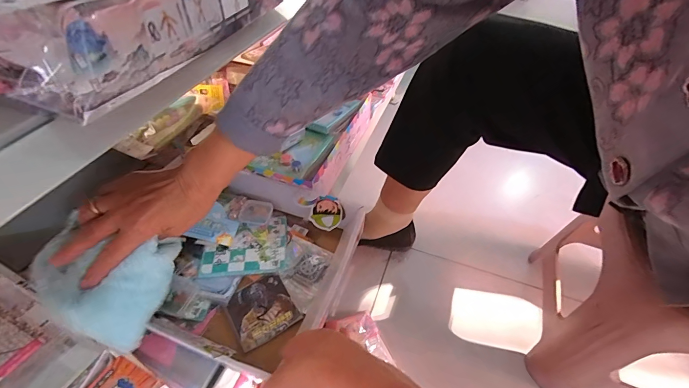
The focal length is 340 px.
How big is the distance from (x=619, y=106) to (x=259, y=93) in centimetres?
29.4

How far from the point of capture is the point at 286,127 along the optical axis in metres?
0.34

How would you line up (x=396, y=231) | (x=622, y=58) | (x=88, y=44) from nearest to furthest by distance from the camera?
1. (x=88, y=44)
2. (x=622, y=58)
3. (x=396, y=231)

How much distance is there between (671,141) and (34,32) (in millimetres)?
370

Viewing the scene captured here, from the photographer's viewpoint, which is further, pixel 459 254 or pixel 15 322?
pixel 459 254

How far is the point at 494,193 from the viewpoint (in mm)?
826

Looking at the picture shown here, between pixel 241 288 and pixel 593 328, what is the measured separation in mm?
477

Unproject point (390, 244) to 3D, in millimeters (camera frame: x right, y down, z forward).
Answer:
(92, 101, 679)

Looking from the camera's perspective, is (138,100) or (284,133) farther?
(284,133)

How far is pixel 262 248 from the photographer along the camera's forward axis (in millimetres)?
498

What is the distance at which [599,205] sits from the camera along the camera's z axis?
43.8 centimetres

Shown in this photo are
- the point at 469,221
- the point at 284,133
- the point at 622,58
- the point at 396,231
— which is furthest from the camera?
the point at 469,221

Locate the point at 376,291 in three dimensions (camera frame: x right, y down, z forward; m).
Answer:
(0.061, 0.189, 0.654)

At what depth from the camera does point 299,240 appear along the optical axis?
1.684 ft

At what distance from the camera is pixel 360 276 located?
670mm

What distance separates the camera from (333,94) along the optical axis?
319mm

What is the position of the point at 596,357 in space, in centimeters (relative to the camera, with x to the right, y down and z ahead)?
(34.1, 22.2, 45.4)

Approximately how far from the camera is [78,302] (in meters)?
0.34

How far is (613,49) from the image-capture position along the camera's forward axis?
22.7 cm

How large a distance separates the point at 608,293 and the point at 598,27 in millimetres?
371

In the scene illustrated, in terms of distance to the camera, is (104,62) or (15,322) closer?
(104,62)

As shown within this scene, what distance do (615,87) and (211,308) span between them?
47.9 cm

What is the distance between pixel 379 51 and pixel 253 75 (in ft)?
0.39
